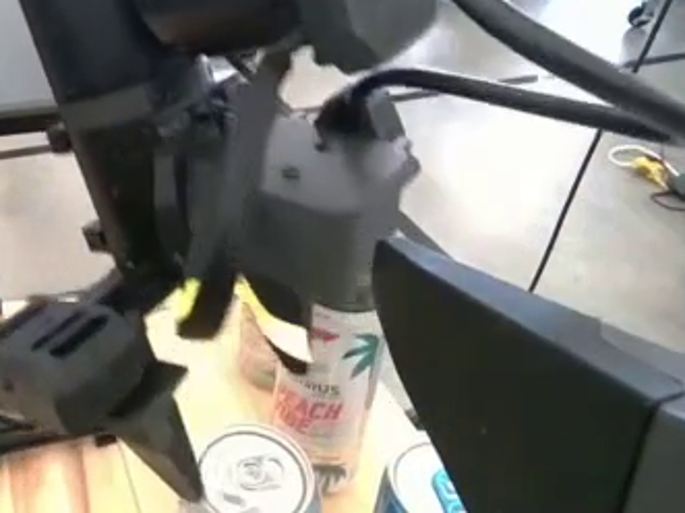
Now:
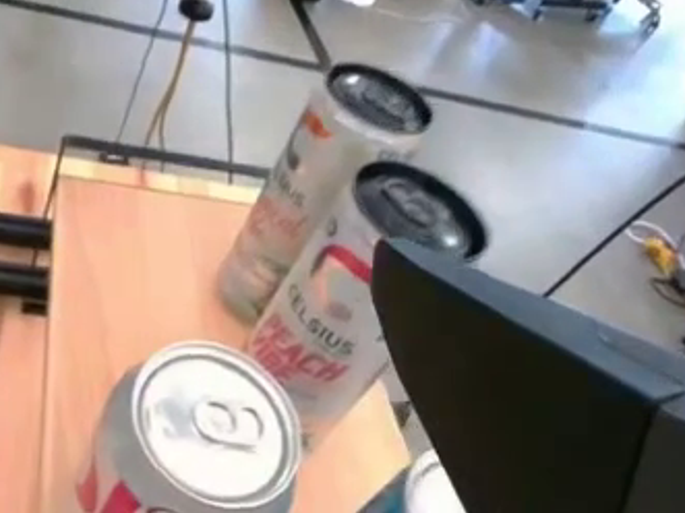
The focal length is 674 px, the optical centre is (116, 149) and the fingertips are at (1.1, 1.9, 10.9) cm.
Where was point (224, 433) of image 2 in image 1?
[258, 481]
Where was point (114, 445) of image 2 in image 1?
[190, 511]
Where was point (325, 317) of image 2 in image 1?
[315, 374]
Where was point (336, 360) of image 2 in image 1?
[333, 402]
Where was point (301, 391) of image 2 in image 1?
[319, 432]
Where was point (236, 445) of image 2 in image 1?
[271, 487]
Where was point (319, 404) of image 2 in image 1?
[334, 437]
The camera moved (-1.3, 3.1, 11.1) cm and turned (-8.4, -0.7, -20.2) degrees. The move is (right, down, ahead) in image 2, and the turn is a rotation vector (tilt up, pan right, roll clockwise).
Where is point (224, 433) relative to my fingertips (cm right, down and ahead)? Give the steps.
In image 1: (258, 481)
Lens distortion: small
Corrected for the turn = (258, 481) rotated by (8.4, 0.7, 20.2) degrees = (158, 395)
Disparity in x = 158 − 224 = -66 px
Pixels from centre = 158 − 116 = 42 px
Depth = (focal length × move right − pixels from centre × move ahead) / disparity = (674 × (-1.3) − 42 × 11.1) / (-66) = (-876.2 − 466.2) / (-66) = -1342.4 / (-66) = 20.3 cm
Right of the camera = (x − centre x) × depth / focal length = (224 − 116) × 20.3 / 674 = 3.3 cm
Down from the camera = (y − centre y) × depth / focal length = (433 − 149) × 20.3 / 674 = 8.6 cm
Offset = (right, down, depth) − fingertips = (3.3, 8.6, 20.3) − (1.1, 1.9, 10.9) = (2.2, 6.7, 9.4) cm
Would the fingertips close on that exact spot? no
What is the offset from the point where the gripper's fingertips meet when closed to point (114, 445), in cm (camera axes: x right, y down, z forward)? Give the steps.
In image 1: (190, 511)
Lens distortion: too large to triangulate
Depth ≈ 20.6 cm
Right of the camera = (x − centre x) × depth / focal length = (114 − 116) × 20.6 / 674 = -0.1 cm
Down from the camera = (y − centre y) × depth / focal length = (445 − 149) × 20.6 / 674 = 9.0 cm
Offset = (right, down, depth) − fingertips = (-0.1, 9.0, 20.6) − (1.1, 1.9, 10.9) = (-1.2, 7.1, 9.7) cm
Would the fingertips close on that exact spot? no
